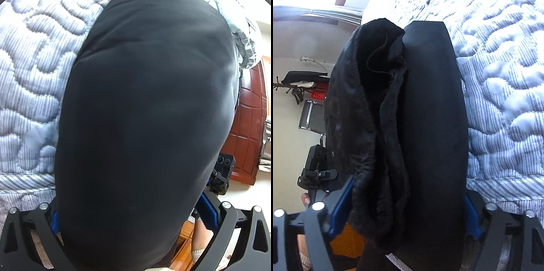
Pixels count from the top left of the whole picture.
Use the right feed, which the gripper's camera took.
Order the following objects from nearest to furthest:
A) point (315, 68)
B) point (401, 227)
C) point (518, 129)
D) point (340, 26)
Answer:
1. point (518, 129)
2. point (401, 227)
3. point (340, 26)
4. point (315, 68)

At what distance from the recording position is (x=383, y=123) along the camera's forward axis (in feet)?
0.328

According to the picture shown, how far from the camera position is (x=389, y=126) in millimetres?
100

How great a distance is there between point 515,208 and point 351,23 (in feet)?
7.711

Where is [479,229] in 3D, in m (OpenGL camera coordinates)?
(0.040, -0.051, -0.063)

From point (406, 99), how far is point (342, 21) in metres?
2.280

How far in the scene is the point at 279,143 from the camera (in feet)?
5.679

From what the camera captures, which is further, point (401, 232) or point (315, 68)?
point (315, 68)

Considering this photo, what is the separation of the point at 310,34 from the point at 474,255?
289.1cm

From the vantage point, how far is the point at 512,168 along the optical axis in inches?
3.15

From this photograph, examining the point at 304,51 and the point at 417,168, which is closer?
the point at 417,168

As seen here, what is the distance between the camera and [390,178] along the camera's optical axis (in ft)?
0.329

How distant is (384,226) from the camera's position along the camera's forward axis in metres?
0.093

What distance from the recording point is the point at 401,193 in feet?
0.323

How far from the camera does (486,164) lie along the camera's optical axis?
0.312ft

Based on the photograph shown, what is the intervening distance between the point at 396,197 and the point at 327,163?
0.296m

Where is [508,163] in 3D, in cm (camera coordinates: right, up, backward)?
(6.5, -1.7, -8.0)

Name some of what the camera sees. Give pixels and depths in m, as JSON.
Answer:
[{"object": "coat rack", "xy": [293, 87], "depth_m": 1.689}, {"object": "pants", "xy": [428, 138], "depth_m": 0.099}, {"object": "bed", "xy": [525, 102], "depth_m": 0.067}]
